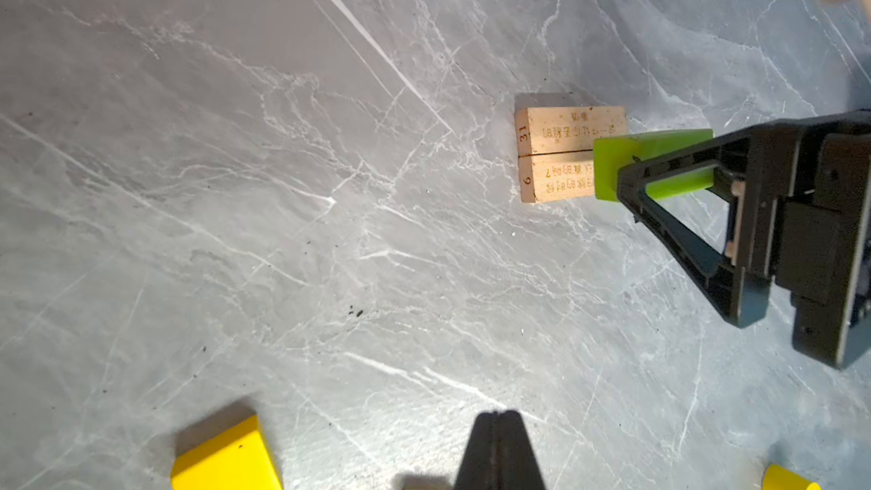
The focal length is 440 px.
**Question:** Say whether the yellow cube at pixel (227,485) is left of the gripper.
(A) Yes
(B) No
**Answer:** (A) Yes

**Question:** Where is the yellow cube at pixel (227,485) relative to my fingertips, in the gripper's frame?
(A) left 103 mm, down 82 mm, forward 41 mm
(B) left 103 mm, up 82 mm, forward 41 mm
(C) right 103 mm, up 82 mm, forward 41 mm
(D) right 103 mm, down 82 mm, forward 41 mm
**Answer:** (A) left 103 mm, down 82 mm, forward 41 mm

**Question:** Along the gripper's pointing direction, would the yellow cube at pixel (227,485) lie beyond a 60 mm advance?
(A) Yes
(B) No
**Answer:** (B) No

